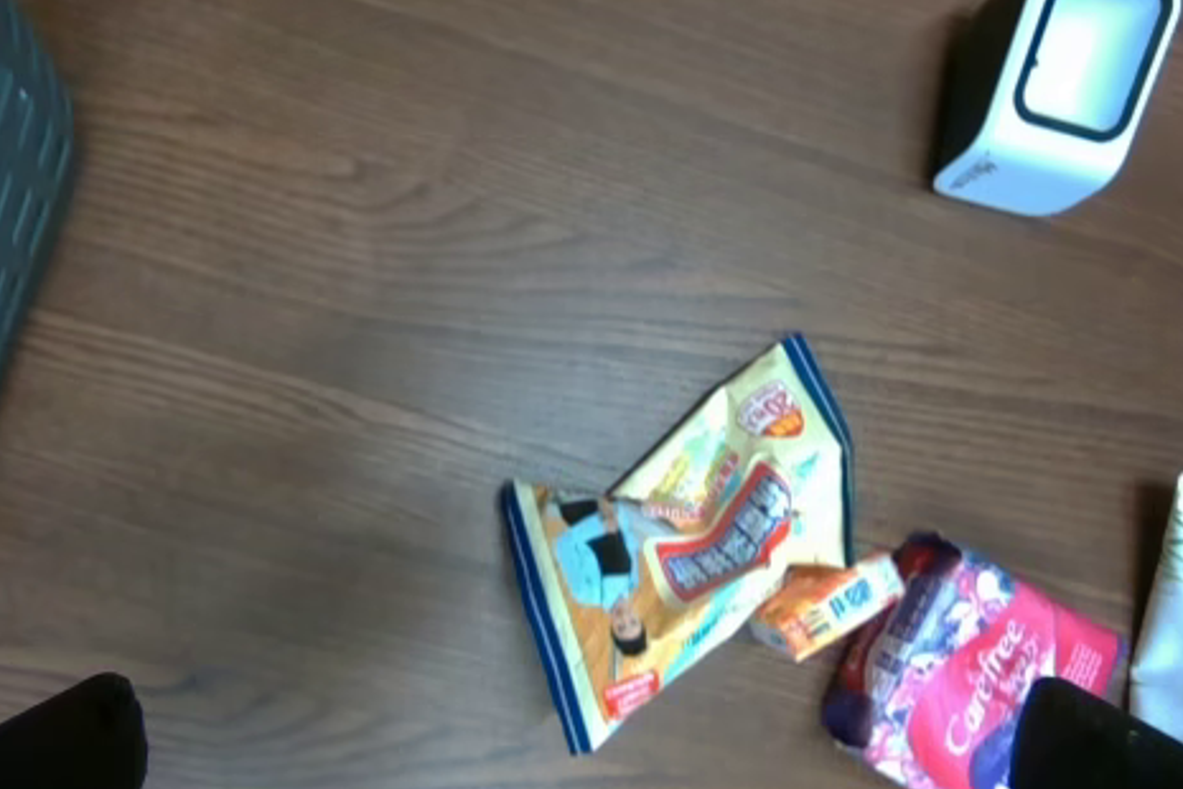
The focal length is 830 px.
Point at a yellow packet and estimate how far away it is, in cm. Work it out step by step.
Location: (655, 561)
Opposite edges: (532, 628), (852, 459)
Span in the image = √((852 − 532)² + (628 − 459)²) = 362 px
True span ≈ 19.6 cm
Distance from the camera = focal length × true span ÷ span in the image = 830 × 19.6 ÷ 362 = 44.9 cm
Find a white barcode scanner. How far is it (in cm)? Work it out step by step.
Location: (1062, 44)
Opposite edges: (954, 49), (1140, 111)
Span in the image = √((1140 − 954)² + (111 − 49)²) = 196 px
True span ≈ 11.0 cm
Distance from the camera = focal length × true span ÷ span in the image = 830 × 11.0 ÷ 196 = 46.6 cm
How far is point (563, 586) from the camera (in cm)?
41.0
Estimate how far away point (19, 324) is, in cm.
40.3
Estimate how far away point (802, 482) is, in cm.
44.0
